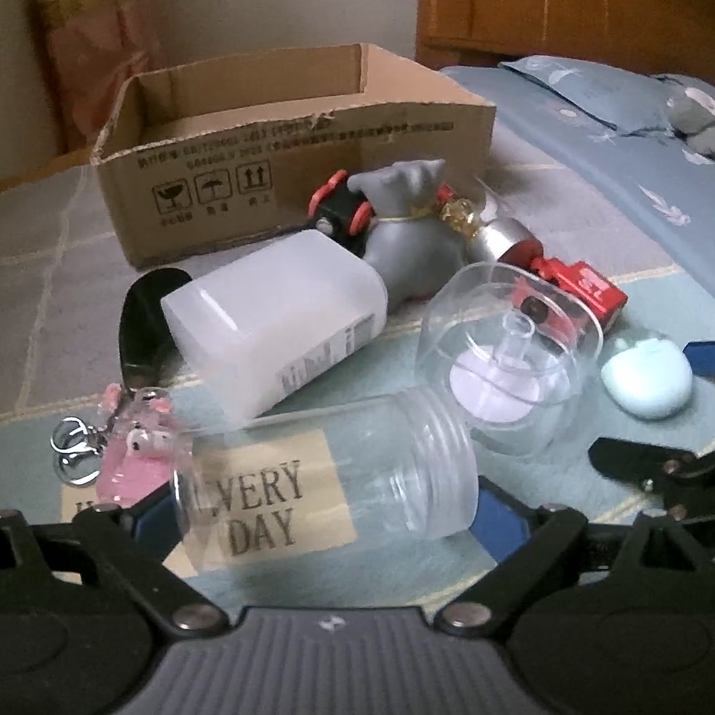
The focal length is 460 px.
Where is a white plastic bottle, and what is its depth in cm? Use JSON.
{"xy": [273, 318], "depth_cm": 17.7}
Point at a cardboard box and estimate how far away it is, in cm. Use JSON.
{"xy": [214, 154], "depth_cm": 22.3}
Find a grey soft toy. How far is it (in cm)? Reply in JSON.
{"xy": [414, 248], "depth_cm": 21.5}
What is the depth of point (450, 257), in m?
0.224
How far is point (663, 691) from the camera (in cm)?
3.5
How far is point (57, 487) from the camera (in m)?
0.173
